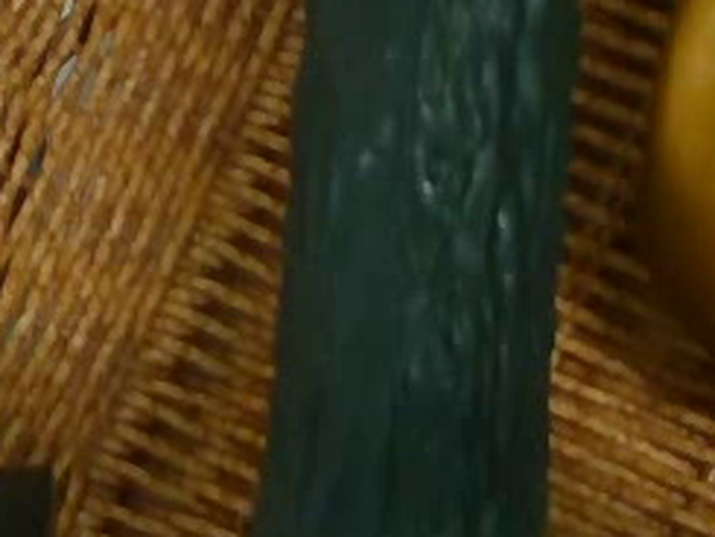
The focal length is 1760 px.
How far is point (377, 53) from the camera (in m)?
0.217
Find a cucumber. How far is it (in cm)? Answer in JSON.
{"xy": [427, 252], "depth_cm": 21.0}
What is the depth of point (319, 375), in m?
0.212
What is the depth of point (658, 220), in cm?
24.9
